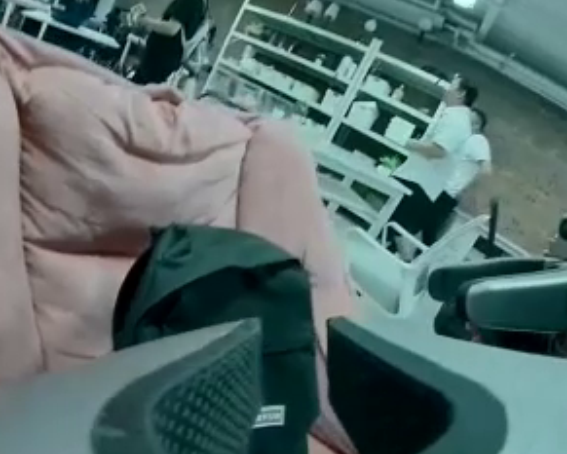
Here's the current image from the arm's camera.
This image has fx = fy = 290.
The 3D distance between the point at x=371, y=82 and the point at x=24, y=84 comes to 11 feet.
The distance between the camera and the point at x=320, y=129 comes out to 11 feet.
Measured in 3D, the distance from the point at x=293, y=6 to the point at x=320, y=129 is 6 feet.
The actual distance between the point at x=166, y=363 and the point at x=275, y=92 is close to 13 feet.
